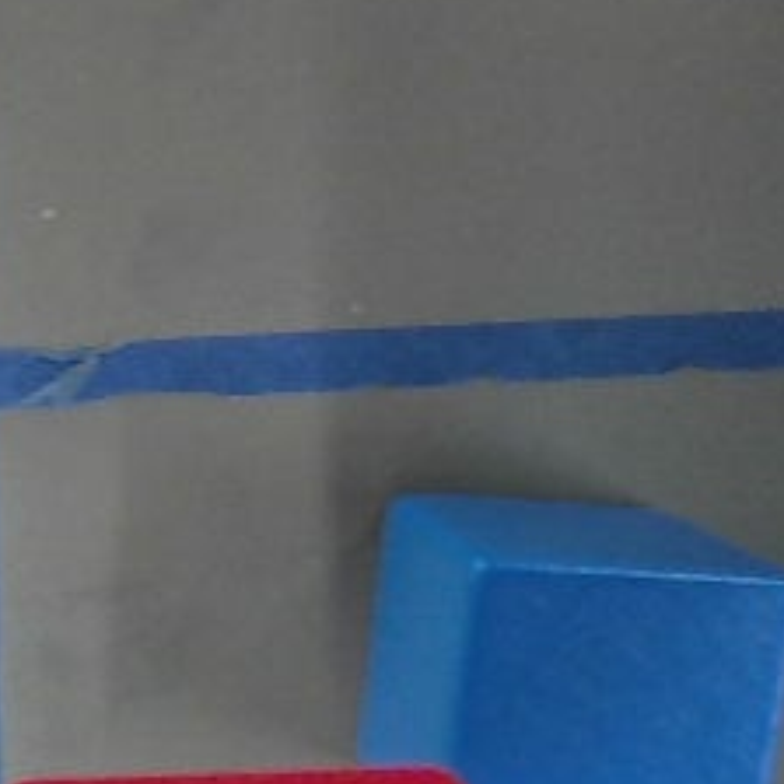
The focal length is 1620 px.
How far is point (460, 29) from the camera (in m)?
0.255
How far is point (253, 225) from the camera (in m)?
0.259
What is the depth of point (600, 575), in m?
0.224
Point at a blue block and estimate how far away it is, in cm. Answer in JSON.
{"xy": [589, 659], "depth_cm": 22.6}
